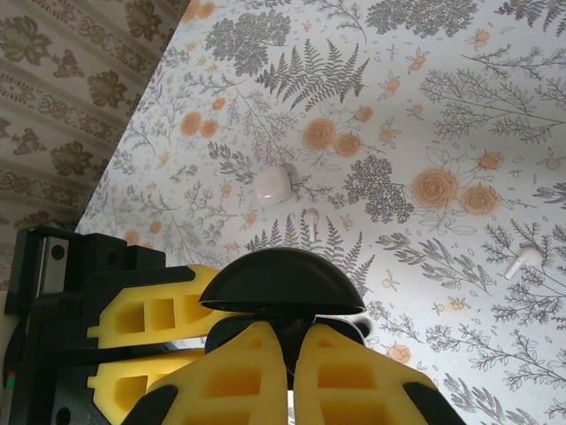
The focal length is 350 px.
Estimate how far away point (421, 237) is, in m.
0.335
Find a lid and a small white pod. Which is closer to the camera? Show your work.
Lid: at (283, 279), depth ≈ 9.1 cm
Small white pod: at (272, 183), depth ≈ 40.6 cm
Compare the depths: 9.1 < 40.6
Closer: lid
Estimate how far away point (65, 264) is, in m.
0.141
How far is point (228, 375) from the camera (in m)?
0.071
